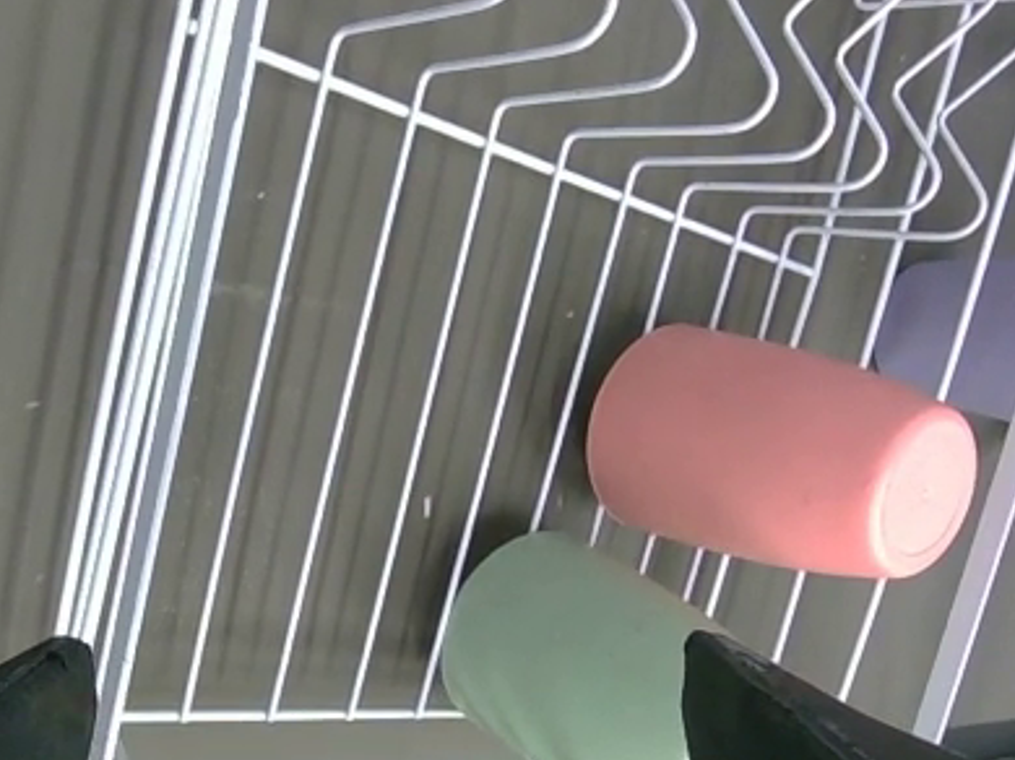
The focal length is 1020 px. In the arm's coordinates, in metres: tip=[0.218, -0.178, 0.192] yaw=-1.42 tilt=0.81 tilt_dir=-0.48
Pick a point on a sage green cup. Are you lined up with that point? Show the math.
Sage green cup: at (563, 641)
Spot straight below the gripper: (71, 471)
Offset right in the image ~ 0.129 m
Offset up in the image ~ -0.056 m
Image right, in the arm's axes = (cos(yaw), sin(yaw)) = (cos(-1.42), sin(-1.42)) = (0.150, -0.989)
Image up, in the arm's axes = (-sin(yaw), cos(yaw)) = (0.989, 0.150)
Move = offset right * image right + offset up * image up = 0.129 * (0.150, -0.989) + (-0.056) * (0.989, 0.150) = (-0.036, -0.136) m
Goal = tip + move = (0.218, -0.178) + (-0.036, -0.136) = (0.182, -0.314) m
Length of the move = sqrt((-0.036)**2 + (-0.136)**2) = 0.141 m
Lined up (within 0.02 m)? 0.141 >= 0.02, so no
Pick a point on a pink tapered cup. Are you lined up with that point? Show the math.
Pink tapered cup: at (737, 446)
Spot straight below the gripper: (71, 471)
Offset right in the image ~ 0.183 m
Offset up in the image ~ 0.002 m
Image right, in the arm's axes = (cos(yaw), sin(yaw)) = (cos(-1.42), sin(-1.42)) = (0.150, -0.989)
Image up, in the arm's axes = (-sin(yaw), cos(yaw)) = (0.989, 0.150)
Move = offset right * image right + offset up * image up = 0.183 * (0.150, -0.989) + 0.002 * (0.989, 0.150) = (0.029, -0.181) m
Goal = tip + move = (0.218, -0.178) + (0.029, -0.181) = (0.247, -0.359) m
Length of the move = sqrt(0.029**2 + (-0.181)**2) = 0.183 m
Lined up (within 0.02 m)? 0.183 >= 0.02, so no
